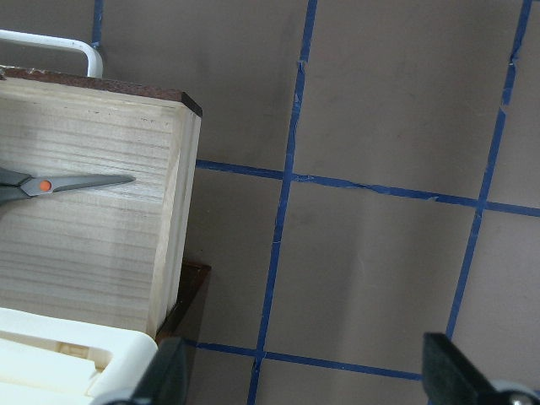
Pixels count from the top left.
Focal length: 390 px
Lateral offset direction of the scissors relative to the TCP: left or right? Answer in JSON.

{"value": "left"}

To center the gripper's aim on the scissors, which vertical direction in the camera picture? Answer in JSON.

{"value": "up"}

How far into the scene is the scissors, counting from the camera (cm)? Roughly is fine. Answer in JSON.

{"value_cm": 37}

